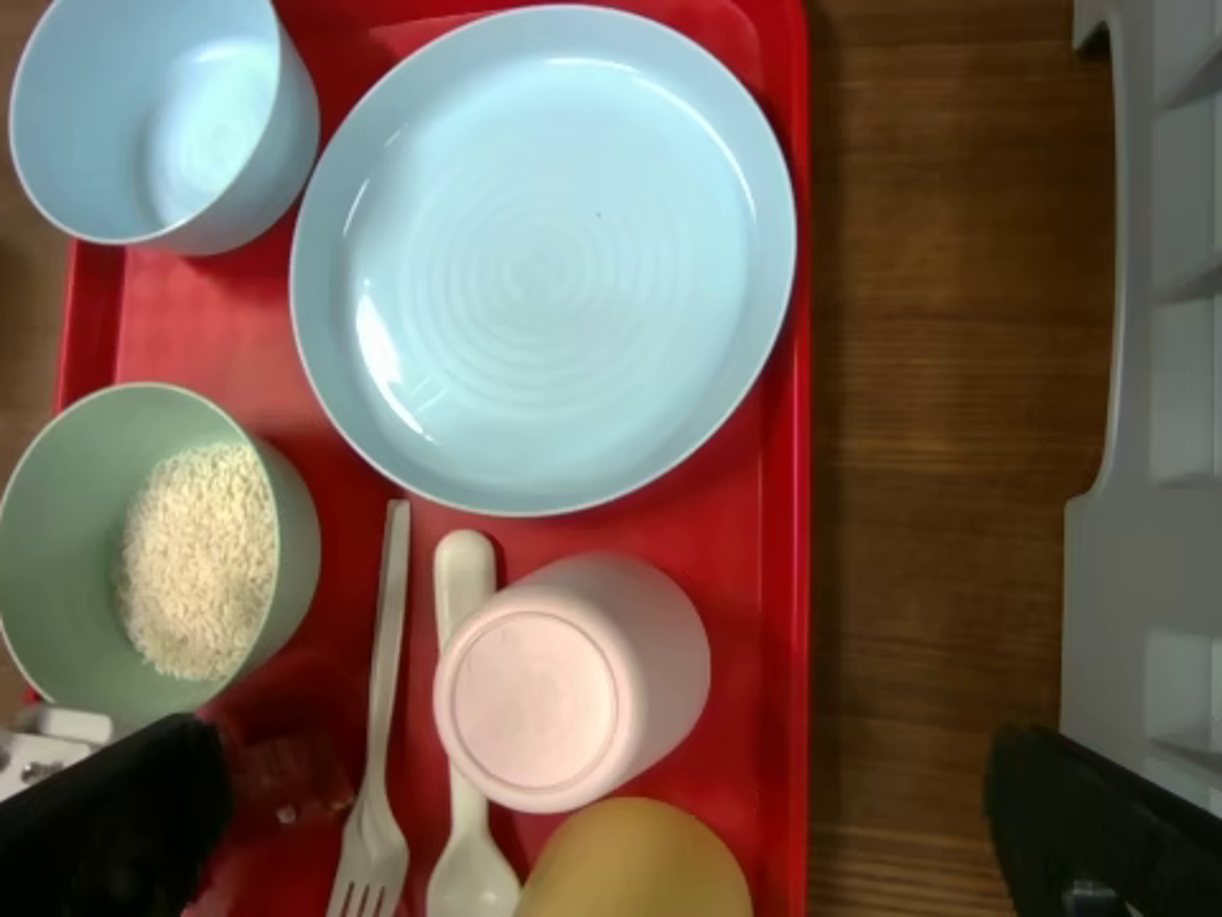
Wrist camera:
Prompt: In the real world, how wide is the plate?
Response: 186 mm

